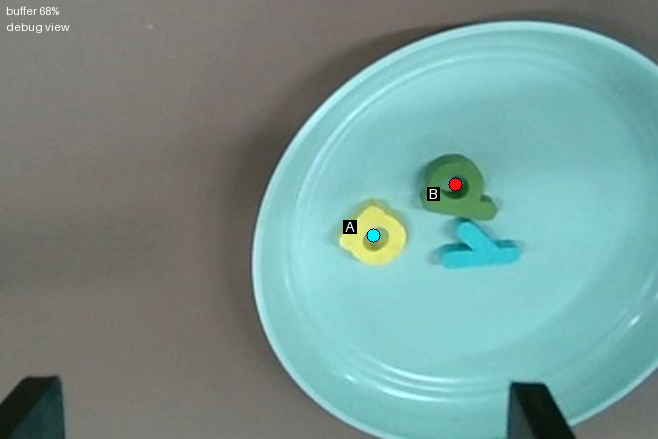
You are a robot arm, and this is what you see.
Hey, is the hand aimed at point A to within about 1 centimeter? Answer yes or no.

No

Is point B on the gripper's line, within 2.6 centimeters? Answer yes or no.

No

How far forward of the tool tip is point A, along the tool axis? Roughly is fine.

16 centimeters

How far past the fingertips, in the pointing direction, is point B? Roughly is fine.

16 centimeters

